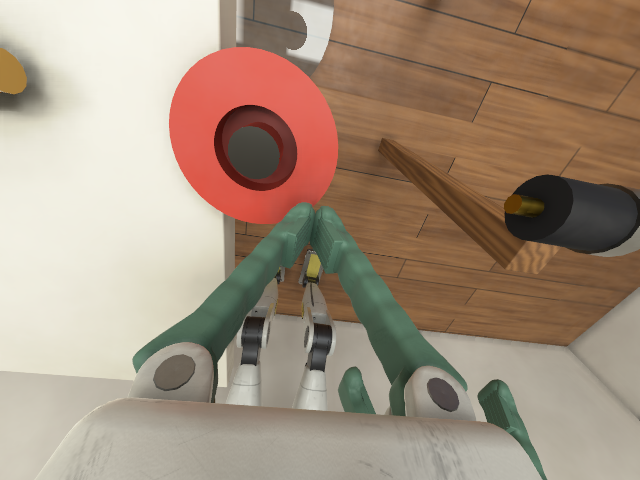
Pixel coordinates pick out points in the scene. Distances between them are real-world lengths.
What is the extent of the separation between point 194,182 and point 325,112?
112 mm

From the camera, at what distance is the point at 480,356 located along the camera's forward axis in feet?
4.79

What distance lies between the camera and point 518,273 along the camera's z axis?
1.30 metres

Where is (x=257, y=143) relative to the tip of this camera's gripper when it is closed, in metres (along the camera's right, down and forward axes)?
(-0.037, -0.054, -0.013)

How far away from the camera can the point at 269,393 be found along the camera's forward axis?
106.2cm

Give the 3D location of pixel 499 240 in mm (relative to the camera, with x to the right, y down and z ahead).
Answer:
(250, 1, 331)

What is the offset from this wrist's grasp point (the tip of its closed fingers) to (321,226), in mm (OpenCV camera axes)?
(7, 4, -21)

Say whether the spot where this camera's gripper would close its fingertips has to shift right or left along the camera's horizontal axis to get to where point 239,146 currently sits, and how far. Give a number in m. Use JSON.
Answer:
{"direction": "left", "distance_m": 0.050}

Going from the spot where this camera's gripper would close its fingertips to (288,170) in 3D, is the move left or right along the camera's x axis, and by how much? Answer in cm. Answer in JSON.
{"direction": "left", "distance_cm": 2.1}

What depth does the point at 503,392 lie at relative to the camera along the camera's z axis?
0.691ft

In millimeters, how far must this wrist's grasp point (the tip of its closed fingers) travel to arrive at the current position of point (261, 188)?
55

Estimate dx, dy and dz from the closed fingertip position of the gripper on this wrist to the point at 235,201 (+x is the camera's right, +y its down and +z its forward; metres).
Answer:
(-0.063, -0.019, 0.018)

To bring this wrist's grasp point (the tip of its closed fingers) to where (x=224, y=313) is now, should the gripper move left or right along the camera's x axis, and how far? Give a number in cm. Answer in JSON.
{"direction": "left", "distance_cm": 2.8}

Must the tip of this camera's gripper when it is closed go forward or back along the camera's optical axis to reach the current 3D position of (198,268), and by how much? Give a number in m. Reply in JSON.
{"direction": "forward", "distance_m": 0.076}

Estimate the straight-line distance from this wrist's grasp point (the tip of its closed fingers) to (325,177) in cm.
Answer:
3.9

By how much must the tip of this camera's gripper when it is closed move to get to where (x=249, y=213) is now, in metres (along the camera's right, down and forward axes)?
(-0.054, -0.010, 0.024)

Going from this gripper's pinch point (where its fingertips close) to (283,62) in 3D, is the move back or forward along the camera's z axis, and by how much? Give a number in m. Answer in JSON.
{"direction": "back", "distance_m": 0.030}

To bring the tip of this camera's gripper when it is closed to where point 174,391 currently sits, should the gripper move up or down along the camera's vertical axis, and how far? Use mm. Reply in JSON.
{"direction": "down", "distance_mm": 50}

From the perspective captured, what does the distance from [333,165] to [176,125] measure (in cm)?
11.3

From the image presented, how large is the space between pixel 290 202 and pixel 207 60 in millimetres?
104
